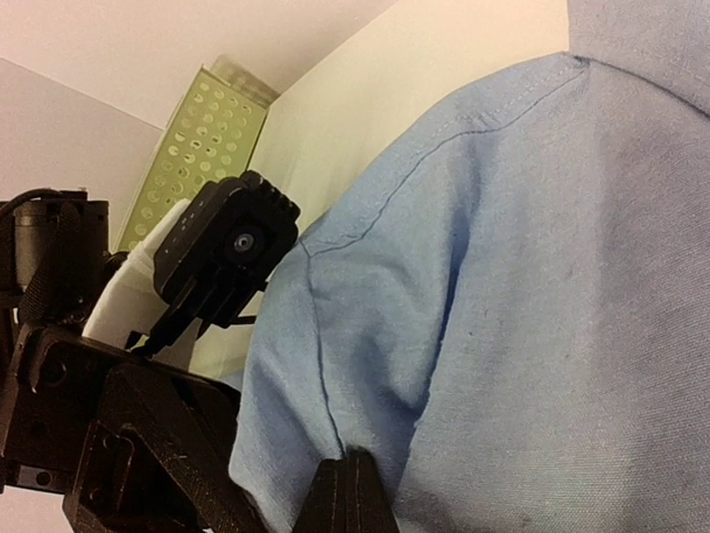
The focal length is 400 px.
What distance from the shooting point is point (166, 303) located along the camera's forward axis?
5.60 inches

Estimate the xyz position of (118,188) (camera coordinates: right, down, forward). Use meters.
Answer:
(-0.315, -0.106, 0.465)

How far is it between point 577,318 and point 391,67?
17.8 cm

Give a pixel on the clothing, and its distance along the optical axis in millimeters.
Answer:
(538, 283), 95 millimeters

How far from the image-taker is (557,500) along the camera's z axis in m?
0.067

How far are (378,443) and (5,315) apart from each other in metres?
0.183

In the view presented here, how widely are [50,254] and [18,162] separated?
1.267ft

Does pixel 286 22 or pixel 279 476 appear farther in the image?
pixel 286 22

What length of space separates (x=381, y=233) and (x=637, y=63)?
10.1 centimetres

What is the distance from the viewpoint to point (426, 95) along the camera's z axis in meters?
0.169

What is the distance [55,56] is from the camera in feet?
1.162

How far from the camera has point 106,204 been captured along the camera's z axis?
17.5cm

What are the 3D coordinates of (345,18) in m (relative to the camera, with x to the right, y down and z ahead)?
(-0.006, -0.204, 0.286)

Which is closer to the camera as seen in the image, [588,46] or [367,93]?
[588,46]

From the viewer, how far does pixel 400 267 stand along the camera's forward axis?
0.418 feet

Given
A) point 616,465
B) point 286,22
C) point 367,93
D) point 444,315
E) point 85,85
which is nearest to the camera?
point 616,465

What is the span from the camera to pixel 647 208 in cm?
7.7

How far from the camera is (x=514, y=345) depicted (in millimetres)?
93
